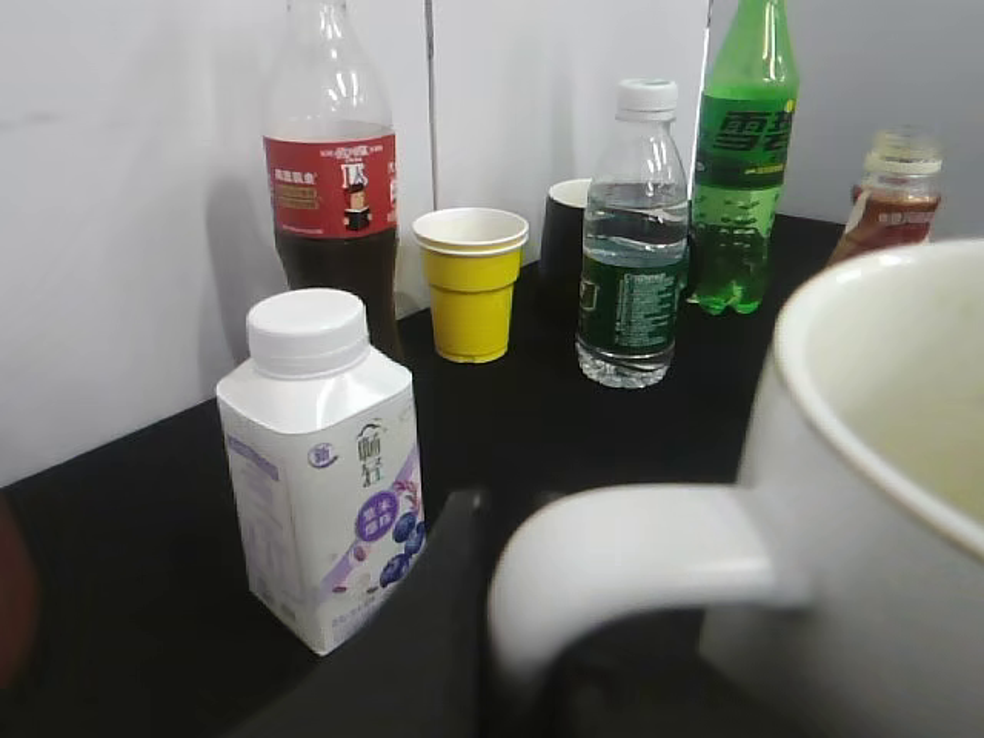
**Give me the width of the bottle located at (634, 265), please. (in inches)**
Approx. 2.2 in.

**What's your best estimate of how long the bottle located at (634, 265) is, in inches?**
Approx. 6.7 in.

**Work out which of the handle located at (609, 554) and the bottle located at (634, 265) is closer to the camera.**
The handle.

